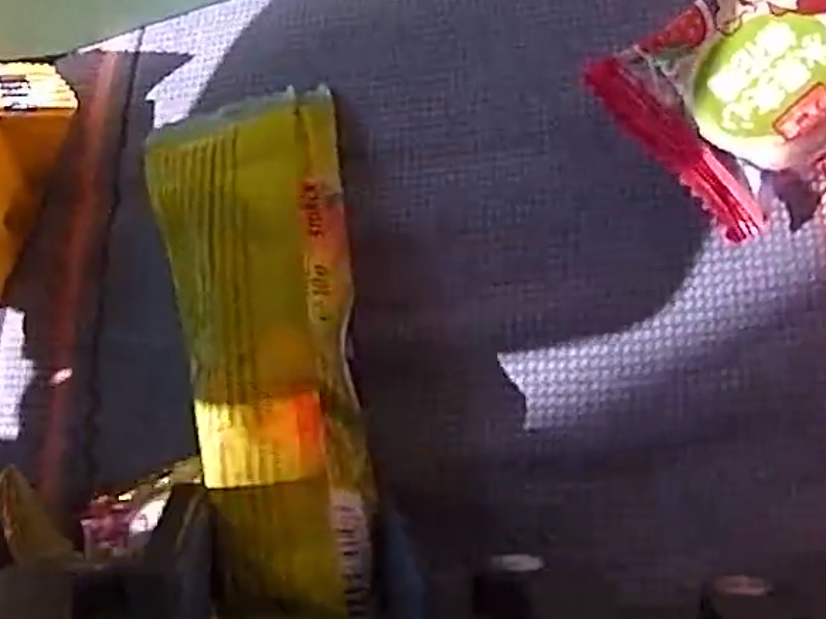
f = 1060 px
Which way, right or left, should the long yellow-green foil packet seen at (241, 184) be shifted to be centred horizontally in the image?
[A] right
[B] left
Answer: A
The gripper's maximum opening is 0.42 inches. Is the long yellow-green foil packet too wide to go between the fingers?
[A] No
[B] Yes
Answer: B
